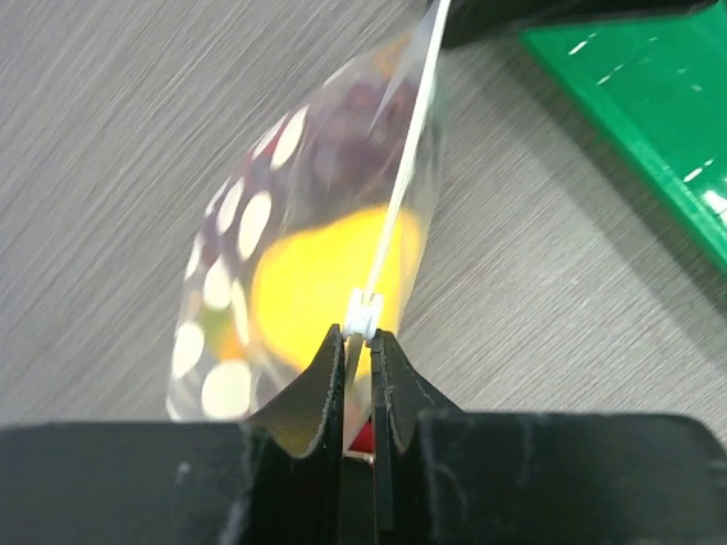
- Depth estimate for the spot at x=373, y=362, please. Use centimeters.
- 11.9 cm or so.
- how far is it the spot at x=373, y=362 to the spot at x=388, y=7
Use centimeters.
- About 31.6 cm apart.
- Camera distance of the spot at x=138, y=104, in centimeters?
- Roughly 40.6 cm.
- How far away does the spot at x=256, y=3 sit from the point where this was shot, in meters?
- Approximately 0.379 m.
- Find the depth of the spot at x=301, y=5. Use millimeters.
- The camera is 371 mm from the spot at x=301, y=5.
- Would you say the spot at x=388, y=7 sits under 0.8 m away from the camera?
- yes
